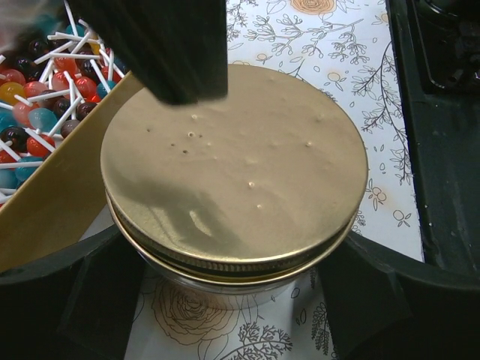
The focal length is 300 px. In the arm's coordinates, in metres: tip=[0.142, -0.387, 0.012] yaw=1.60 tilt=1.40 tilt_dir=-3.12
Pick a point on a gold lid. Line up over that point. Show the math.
Gold lid: at (242, 184)
Where the gripper would land: (231, 218)
Error right in the picture ≈ 0.004 m
Error up in the picture ≈ -0.017 m (measured in the arm's xy plane; from this camera angle, the point appears above the landing spot)
Picture right, in the arm's axes = (cos(yaw), sin(yaw)) = (cos(1.60), sin(1.60)) = (-0.029, 1.000)
Picture up, in the arm's axes = (-sin(yaw), cos(yaw)) = (-1.000, -0.029)
Move = error right × picture right + error up × picture up = 0.004 × (-0.029, 1.000) + (-0.017) × (-1.000, -0.029) = (0.017, 0.004) m
Goal = tip + move = (0.142, -0.387) + (0.017, 0.004) = (0.159, -0.383) m
Distance to move = √(0.017² + 0.004²) = 0.017 m
Lined up already (within 0.02 m)? 0.017 < 0.02, so yes
